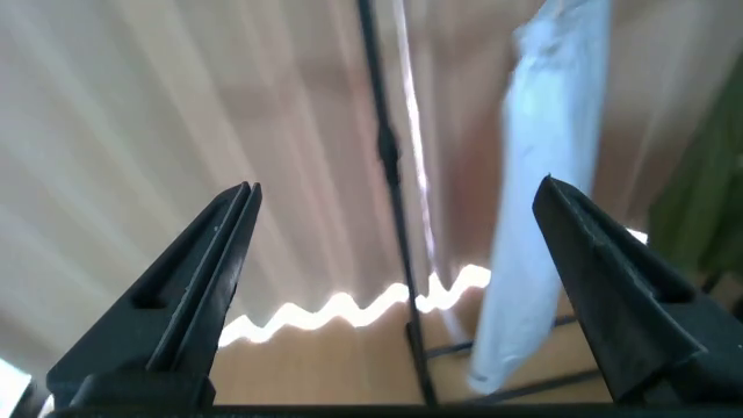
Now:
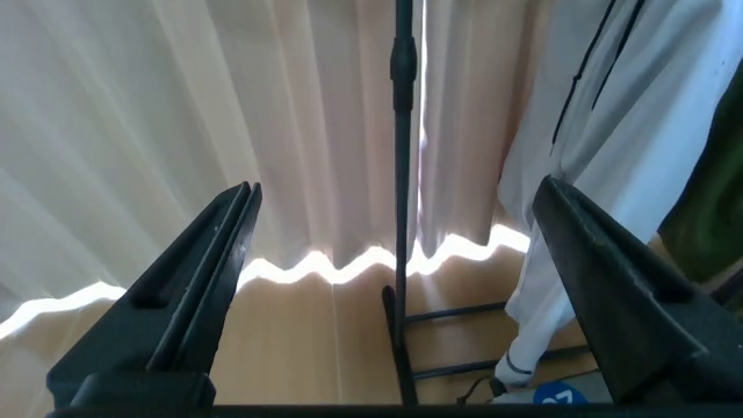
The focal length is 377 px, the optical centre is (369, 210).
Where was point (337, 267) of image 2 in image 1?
[360, 307]
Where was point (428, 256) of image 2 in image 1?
[447, 289]
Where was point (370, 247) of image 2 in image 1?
[390, 286]
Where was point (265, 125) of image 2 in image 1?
[278, 191]
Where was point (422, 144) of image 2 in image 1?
[424, 188]
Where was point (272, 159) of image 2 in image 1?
[288, 219]
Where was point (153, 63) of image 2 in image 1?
[177, 152]
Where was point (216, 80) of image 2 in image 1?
[232, 159]
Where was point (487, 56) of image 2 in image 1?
[473, 106]
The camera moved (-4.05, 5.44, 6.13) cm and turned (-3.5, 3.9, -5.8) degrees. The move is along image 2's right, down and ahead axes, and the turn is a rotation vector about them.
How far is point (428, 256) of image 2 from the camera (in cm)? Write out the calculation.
Same point in image 1: (447, 289)
Lens distortion: small
Corrected for the turn = (447, 289) rotated by (3.5, -3.9, 5.8) degrees = (413, 271)
Parallax in x = 413 - 428 = -15 px
Pixels from centre = 413 - 369 = 44 px
Depth = (focal length · move right - pixels from centre · move ahead) / parallax = (377 · (-4.05) - 44 · 6.13) / (-15) = (-1526.85 - 269.72) / (-15) = -1796.57 / (-15) = 119.8 cm
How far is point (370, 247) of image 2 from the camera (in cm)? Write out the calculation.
Same point in image 1: (390, 286)
Lens distortion: small
Corrected for the turn = (390, 286) rotated by (3.5, -3.9, 5.8) degrees = (358, 263)
Parallax in y = 263 - 247 = 16 px
Pixels from centre = 263 - 210 = 53 px
Depth = (focal length · move down - pixels from centre · move ahead) / parallax = (377 · 5.44 - 53 · 6.13) / 16 = (2050.88 - 324.89) / 16 = 1725.99 / 16 = 107.9 cm
